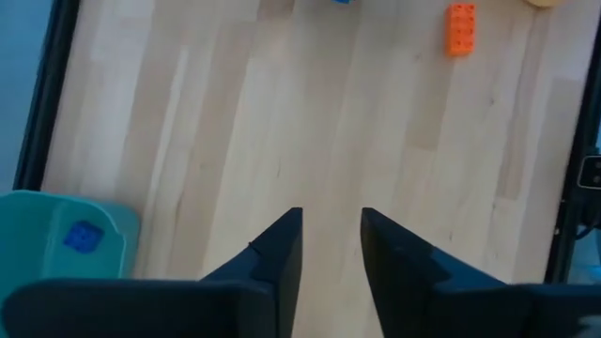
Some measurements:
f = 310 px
Prompt: Quick one: gripper-relative move to the small blue block, all three components?
Response: left: 0.293 m, then down: 0.154 m, then forward: 0.239 m

